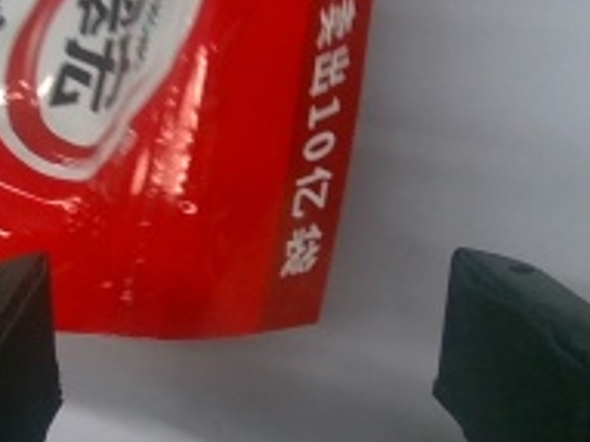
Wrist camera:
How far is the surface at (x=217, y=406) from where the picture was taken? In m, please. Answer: 0.131 metres
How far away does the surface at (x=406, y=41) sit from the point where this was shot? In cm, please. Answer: 16.0 centimetres
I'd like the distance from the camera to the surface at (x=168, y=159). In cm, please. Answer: 13.3 centimetres
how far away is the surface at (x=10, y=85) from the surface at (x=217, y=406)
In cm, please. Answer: 9.5 centimetres
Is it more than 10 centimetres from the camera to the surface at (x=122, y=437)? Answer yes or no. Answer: yes
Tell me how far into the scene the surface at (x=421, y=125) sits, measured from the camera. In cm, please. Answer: 15.0 centimetres
